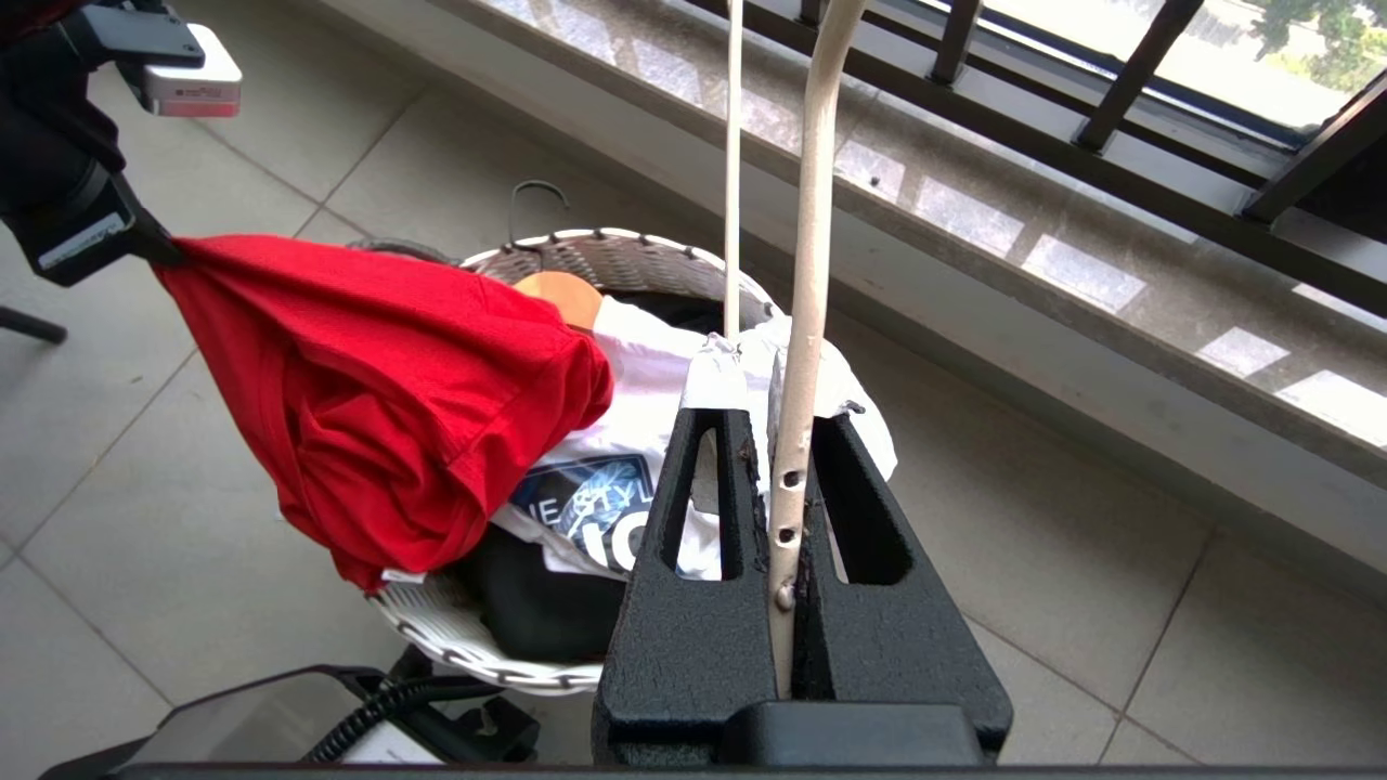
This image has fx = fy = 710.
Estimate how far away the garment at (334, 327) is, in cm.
40.4
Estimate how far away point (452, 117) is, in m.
1.022
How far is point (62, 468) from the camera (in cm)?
93.1
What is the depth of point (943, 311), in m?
0.718
